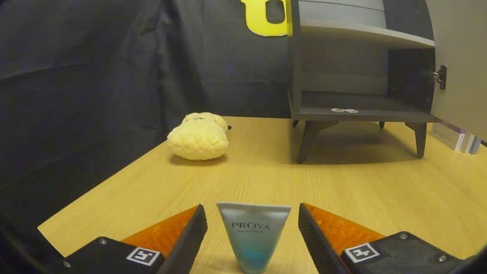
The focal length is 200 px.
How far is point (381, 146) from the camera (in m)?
0.47
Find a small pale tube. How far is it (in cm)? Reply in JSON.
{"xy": [253, 238], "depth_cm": 12.4}
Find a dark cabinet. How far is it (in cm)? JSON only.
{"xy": [355, 33], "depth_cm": 32.5}
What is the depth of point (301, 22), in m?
0.30
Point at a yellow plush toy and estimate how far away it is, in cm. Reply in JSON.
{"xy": [199, 137], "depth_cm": 39.1}
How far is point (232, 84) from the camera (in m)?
0.87
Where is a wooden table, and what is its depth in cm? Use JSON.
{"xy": [382, 189], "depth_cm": 28.3}
